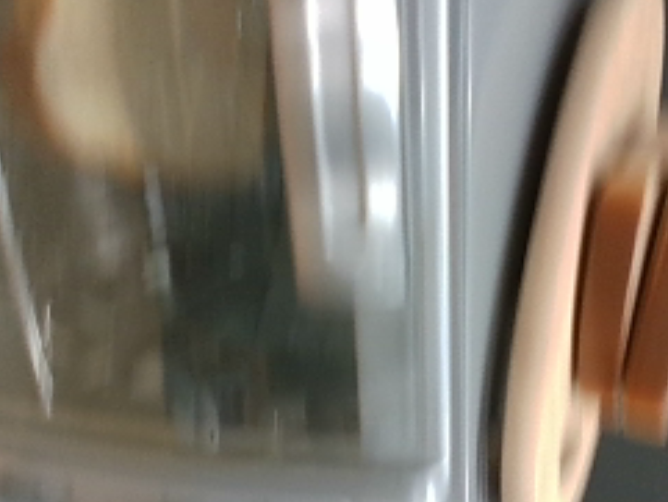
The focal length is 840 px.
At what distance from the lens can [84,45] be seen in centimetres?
22.1

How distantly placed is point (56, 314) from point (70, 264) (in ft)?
0.054

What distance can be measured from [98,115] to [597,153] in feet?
0.444

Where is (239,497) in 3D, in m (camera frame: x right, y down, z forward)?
(-0.026, 0.068, 0.236)

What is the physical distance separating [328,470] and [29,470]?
93 millimetres

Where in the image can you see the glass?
[73, 45]

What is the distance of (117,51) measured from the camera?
23.1 centimetres

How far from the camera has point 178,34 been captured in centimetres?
25.1

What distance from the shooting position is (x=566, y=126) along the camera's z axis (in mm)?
226

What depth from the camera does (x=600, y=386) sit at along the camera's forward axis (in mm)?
243

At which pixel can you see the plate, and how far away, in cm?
(572, 281), 22.8 cm

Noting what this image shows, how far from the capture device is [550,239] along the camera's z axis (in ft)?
0.727

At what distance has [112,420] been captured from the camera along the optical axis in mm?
252

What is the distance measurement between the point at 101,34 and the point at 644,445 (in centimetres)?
44.5

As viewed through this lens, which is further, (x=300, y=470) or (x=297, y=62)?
(x=300, y=470)

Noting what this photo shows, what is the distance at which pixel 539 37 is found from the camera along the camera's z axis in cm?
23.0

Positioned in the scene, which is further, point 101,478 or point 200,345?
point 200,345

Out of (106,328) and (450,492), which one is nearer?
(450,492)

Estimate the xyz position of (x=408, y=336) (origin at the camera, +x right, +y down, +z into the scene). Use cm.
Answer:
(1.9, 2.1, 20.9)
